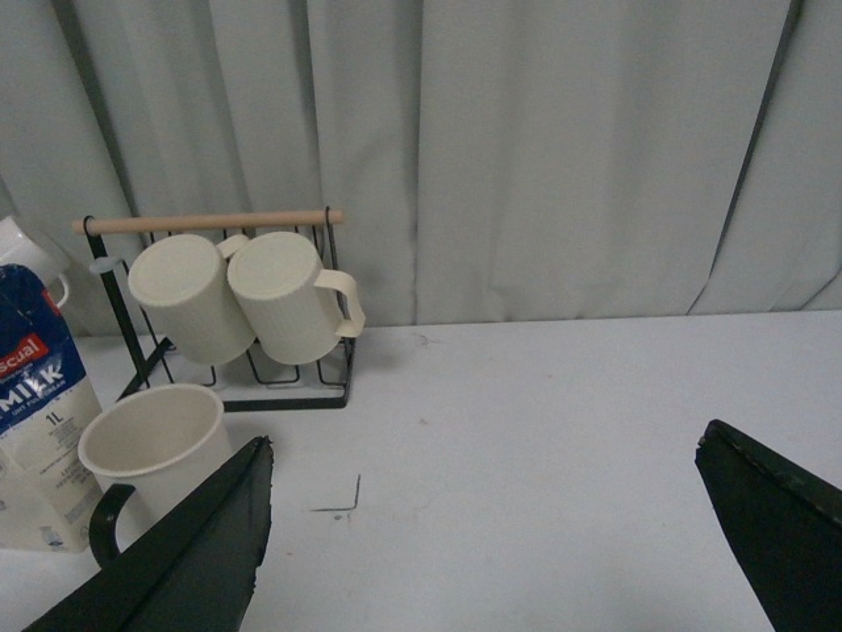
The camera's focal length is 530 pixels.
Q: How far left or right should I steer the arm to line up with the cup near (279, 279)? (in centimeters)
A: For the cup near (279, 279): 12.1 cm to the left.
Q: Determine if the end effector, advanced 59 cm along its pointing direction, would still be short of the cup near (279, 279). Yes or no?
A: no
